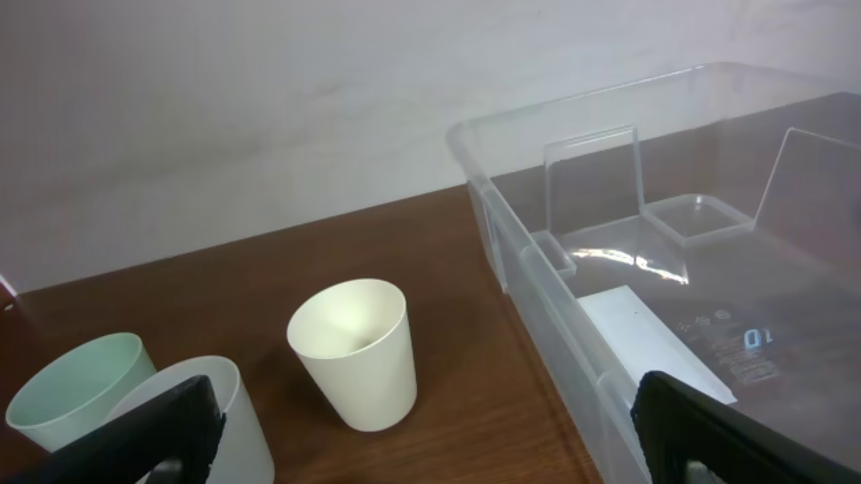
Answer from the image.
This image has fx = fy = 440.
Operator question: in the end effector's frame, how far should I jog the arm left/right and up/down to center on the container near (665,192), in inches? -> right by 9.7 inches, down by 3.2 inches
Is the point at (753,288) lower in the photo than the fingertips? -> no
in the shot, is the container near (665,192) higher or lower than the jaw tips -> higher
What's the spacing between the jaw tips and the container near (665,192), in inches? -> approximately 17.6 inches
